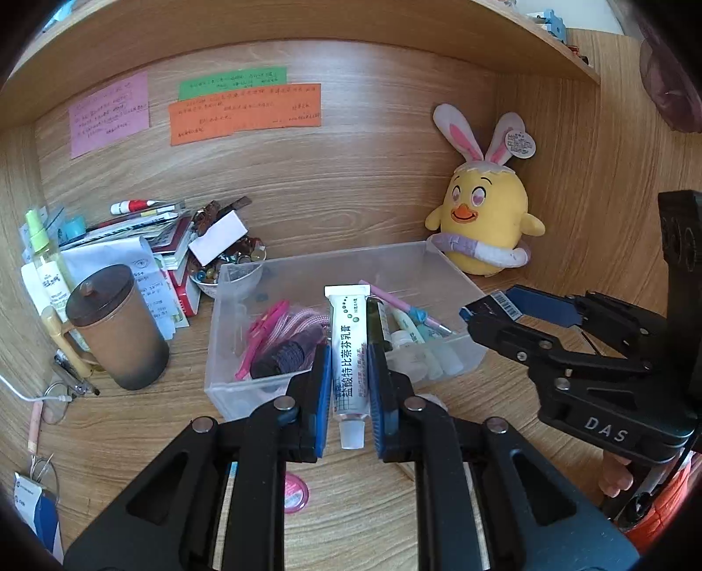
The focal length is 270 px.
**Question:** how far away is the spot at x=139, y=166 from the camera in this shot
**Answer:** The spot at x=139, y=166 sits about 0.260m away.

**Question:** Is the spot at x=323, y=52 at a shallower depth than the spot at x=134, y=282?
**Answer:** No.

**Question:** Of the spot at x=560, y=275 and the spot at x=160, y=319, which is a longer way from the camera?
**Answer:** The spot at x=560, y=275 is the farther one.

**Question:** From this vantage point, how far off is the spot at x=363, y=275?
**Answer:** About 0.338m.

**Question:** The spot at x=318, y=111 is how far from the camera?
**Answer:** Close to 0.313m.

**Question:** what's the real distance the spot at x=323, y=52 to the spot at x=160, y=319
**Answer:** They're about 0.409m apart.

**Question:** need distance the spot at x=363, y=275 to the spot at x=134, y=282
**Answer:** I'd say 0.265m.

